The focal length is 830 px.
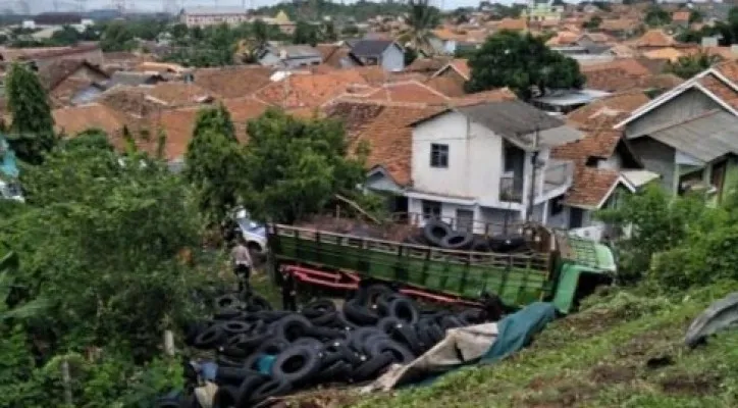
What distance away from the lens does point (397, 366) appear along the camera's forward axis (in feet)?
39.5

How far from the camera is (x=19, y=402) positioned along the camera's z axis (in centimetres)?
1023

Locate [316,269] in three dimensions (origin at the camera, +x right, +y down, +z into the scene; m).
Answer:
(-1.11, 1.39, 17.44)

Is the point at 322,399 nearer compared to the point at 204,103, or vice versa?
the point at 322,399

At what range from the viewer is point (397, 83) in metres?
41.8

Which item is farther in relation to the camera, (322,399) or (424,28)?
(424,28)

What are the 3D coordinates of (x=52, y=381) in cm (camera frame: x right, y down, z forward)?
(-398, 224, 1039)

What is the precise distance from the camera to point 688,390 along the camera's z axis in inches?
307

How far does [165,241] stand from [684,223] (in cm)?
1017

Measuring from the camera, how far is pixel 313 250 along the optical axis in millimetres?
17250

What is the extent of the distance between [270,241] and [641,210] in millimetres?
7617

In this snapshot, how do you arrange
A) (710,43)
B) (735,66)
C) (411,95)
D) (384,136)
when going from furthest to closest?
(710,43) → (411,95) → (735,66) → (384,136)

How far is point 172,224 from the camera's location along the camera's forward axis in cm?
1130

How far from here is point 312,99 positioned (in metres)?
41.9

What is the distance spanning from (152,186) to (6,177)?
732cm

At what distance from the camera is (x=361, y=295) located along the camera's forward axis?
16.5 metres

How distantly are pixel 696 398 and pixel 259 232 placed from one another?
1443 cm

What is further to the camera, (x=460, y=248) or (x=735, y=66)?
(x=735, y=66)

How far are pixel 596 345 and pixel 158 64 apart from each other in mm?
61069

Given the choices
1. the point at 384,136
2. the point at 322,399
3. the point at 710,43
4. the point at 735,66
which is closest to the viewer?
the point at 322,399

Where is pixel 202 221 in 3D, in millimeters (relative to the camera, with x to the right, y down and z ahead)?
(-2422, 259, 12008)

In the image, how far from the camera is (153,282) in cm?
1110

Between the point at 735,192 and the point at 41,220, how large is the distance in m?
12.7
